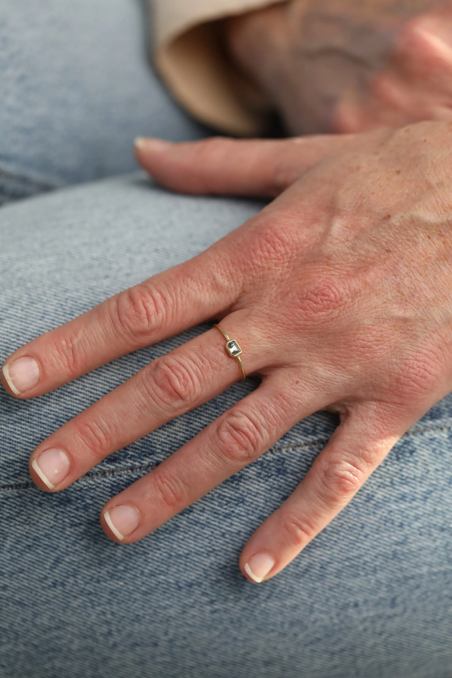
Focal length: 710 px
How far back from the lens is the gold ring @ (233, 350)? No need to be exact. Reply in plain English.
Seen from the camera, the gold ring @ (233, 350) lies at a depth of 215 mm.
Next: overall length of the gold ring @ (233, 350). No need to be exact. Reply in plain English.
The object referred to as the gold ring @ (233, 350) is roughly 18 mm long.
